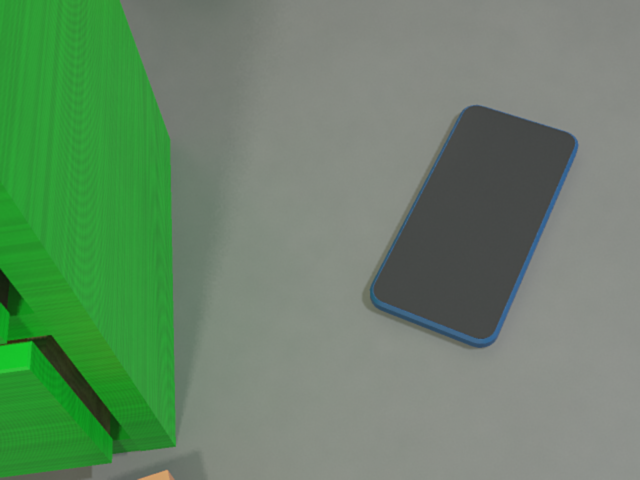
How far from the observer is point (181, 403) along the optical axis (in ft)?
1.543

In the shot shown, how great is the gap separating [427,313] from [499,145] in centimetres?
11.9

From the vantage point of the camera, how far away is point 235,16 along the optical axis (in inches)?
24.33

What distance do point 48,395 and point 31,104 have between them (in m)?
0.125

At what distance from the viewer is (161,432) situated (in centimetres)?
44.0

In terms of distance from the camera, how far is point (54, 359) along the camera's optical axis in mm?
378

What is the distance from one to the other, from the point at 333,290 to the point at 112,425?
5.40 inches

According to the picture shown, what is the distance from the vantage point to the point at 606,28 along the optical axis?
0.583 meters

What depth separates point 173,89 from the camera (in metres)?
0.587

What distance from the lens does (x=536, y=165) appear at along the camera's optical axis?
20.50 inches

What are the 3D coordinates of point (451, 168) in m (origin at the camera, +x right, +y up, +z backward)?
(0.076, 0.042, -0.525)

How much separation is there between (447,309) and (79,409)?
0.638 ft

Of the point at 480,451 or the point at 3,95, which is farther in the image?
the point at 480,451

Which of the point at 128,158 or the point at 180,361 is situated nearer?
the point at 128,158

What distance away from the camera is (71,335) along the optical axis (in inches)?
13.65

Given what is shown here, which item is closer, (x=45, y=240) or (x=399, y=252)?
(x=45, y=240)

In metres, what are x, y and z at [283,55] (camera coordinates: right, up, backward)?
(-0.024, 0.122, -0.595)
